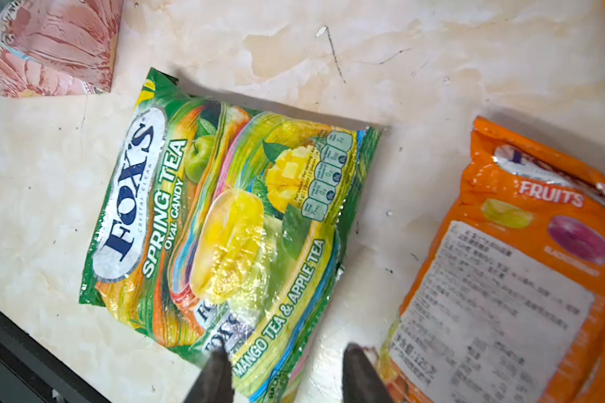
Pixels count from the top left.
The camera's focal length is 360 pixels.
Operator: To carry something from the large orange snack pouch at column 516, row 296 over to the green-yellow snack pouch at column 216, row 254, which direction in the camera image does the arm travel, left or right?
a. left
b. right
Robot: a. left
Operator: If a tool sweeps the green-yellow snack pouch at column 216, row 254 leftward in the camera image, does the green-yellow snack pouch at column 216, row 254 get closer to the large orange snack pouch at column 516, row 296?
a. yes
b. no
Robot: b. no
